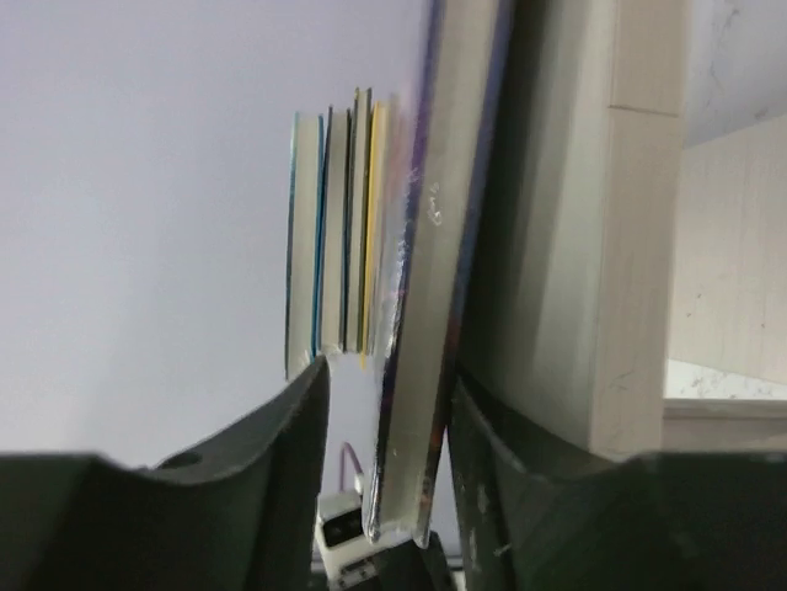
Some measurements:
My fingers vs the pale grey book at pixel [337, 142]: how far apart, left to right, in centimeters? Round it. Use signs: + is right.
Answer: -4
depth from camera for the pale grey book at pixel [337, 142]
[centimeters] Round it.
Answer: 40
